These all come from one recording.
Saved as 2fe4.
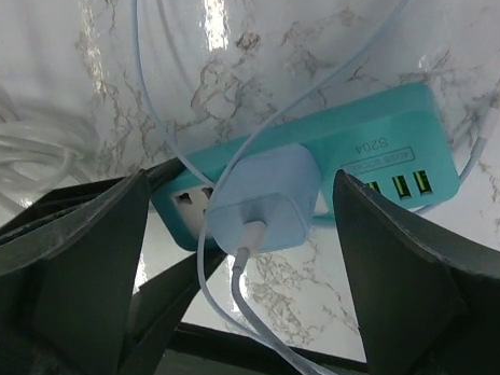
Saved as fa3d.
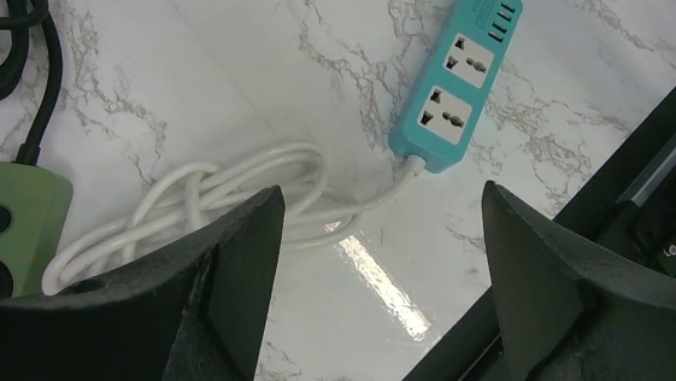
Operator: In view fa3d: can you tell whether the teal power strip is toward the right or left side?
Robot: right
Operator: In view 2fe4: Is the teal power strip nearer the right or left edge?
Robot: right
